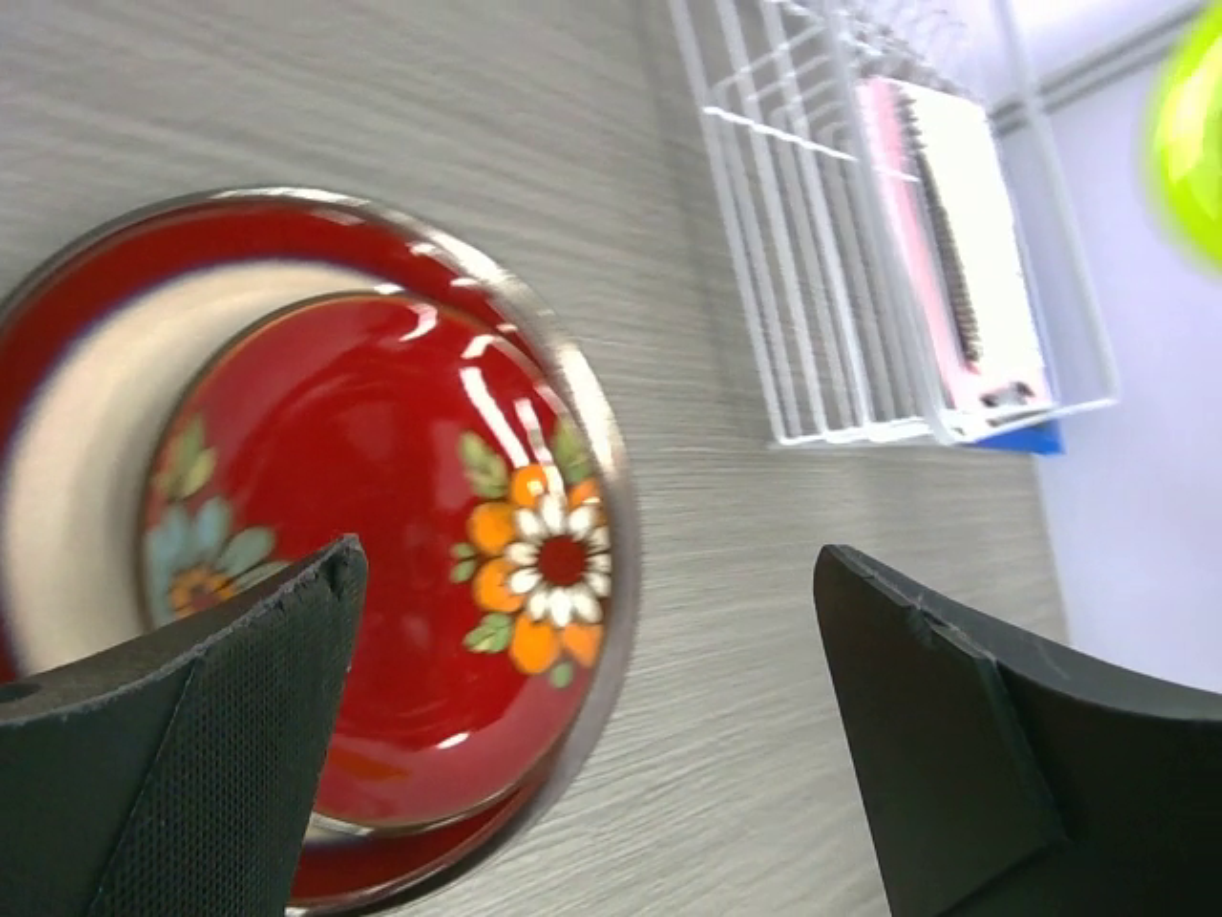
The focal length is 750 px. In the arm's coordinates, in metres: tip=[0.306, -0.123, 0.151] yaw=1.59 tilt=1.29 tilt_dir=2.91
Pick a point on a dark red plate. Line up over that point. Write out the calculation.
Dark red plate: at (382, 516)
Spot straight below the gripper: (378, 605)
Offset right in the image ≈ -0.001 m
Offset up in the image ≈ 0.027 m
Image right, in the arm's axes = (cos(yaw), sin(yaw)) = (cos(1.59), sin(1.59)) = (-0.019, 1.000)
Image up, in the arm's axes = (-sin(yaw), cos(yaw)) = (-1.000, -0.019)
Move = offset right × image right + offset up × image up = -0.001 × (-0.019, 1.000) + 0.027 × (-1.000, -0.019) = (-0.027, -0.002) m
New position = tip + move = (0.306, -0.123) + (-0.027, -0.002) = (0.279, -0.125) m
Length of the move = √((-0.027)² + (-0.002)²) = 0.027 m
Lined up before the move (within 0.02 m)? 0.027 ≥ 0.02, so no
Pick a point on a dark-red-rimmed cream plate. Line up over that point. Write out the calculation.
Dark-red-rimmed cream plate: at (77, 478)
Spot straight below the gripper: (378, 605)
Offset right in the image ≈ -0.080 m
Offset up in the image ≈ 0.025 m
Image right, in the arm's axes = (cos(yaw), sin(yaw)) = (cos(1.59), sin(1.59)) = (-0.019, 1.000)
Image up, in the arm's axes = (-sin(yaw), cos(yaw)) = (-1.000, -0.019)
Move = offset right × image right + offset up × image up = -0.080 × (-0.019, 1.000) + 0.025 × (-1.000, -0.019) = (-0.023, -0.080) m
New position = tip + move = (0.306, -0.123) + (-0.023, -0.080) = (0.283, -0.203) m
Length of the move = √((-0.023)² + (-0.080)²) = 0.083 m
Lined up before the move (within 0.02 m)? 0.083 ≥ 0.02, so no
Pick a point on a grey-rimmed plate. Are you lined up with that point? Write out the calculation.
Grey-rimmed plate: at (625, 575)
Spot straight below the gripper: (378, 605)
Offset right in the image ≈ 0.097 m
Offset up in the image ≈ 0.019 m
Image right, in the arm's axes = (cos(yaw), sin(yaw)) = (cos(1.59), sin(1.59)) = (-0.019, 1.000)
Image up, in the arm's axes = (-sin(yaw), cos(yaw)) = (-1.000, -0.019)
Move = offset right × image right + offset up × image up = 0.097 × (-0.019, 1.000) + 0.019 × (-1.000, -0.019) = (-0.021, 0.097) m
New position = tip + move = (0.306, -0.123) + (-0.021, 0.097) = (0.285, -0.026) m
Length of the move = √((-0.021)² + 0.097²) = 0.099 m
Lined up (within 0.02 m)? 0.099 ≥ 0.02, so no
